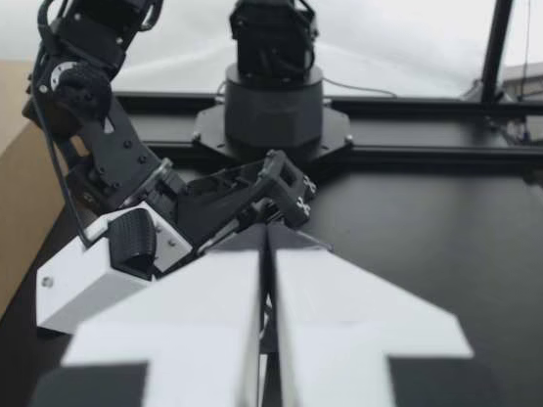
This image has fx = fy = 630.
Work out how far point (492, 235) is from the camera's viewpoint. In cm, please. 63.3 centimetres
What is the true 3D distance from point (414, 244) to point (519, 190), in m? 0.179 metres
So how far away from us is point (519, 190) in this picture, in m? 0.712 metres
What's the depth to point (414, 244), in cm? 61.9 centimetres
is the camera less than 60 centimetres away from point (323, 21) nope
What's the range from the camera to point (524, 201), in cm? 69.2 centimetres
